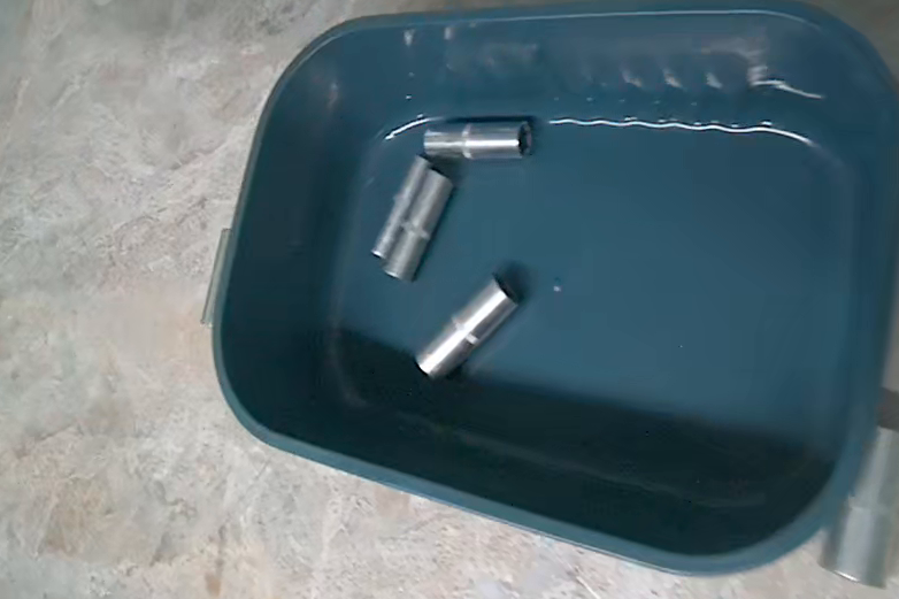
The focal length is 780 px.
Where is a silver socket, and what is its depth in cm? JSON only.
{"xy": [476, 321], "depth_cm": 31.3}
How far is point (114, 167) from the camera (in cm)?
45.2
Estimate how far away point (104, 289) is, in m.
0.439
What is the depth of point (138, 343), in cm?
41.9
